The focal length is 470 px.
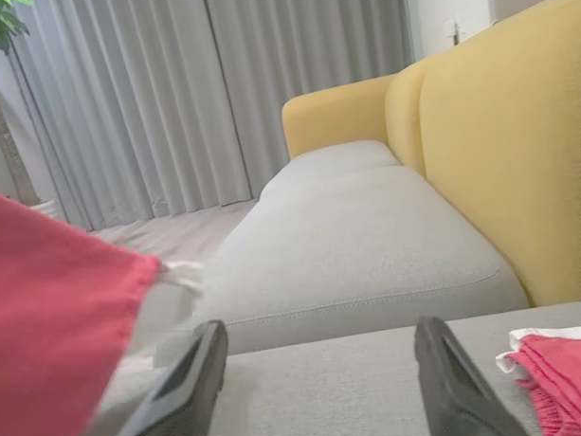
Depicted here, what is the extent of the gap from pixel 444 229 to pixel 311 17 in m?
3.214

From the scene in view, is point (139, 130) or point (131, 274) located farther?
point (139, 130)

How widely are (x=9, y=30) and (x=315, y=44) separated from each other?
203.5 centimetres

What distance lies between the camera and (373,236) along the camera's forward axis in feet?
2.661

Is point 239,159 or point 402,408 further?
point 239,159

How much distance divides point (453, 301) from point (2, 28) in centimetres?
356.5

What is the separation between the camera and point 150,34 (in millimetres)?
3778

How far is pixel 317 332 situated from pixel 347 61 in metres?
3.361

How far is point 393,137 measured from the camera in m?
2.326

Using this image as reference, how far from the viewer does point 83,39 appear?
12.535 ft

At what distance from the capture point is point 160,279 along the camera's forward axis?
1.114 feet

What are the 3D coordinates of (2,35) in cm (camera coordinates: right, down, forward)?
(-184.6, -115.7, 326.9)

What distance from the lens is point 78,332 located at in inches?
10.63

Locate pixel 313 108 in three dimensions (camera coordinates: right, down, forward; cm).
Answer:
(14.0, -64.3, 294.0)

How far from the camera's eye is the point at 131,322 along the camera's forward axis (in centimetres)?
29.2

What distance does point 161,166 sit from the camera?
3994 mm

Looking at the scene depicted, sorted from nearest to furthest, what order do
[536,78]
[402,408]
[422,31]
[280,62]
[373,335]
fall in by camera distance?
1. [402,408]
2. [373,335]
3. [536,78]
4. [422,31]
5. [280,62]

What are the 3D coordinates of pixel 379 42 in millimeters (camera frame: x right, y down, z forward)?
(660, -1276, 3652)

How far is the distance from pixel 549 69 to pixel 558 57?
1.8cm

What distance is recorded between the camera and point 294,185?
1640 millimetres

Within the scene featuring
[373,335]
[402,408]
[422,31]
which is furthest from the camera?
[422,31]

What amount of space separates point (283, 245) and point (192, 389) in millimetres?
780

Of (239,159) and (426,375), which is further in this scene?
(239,159)
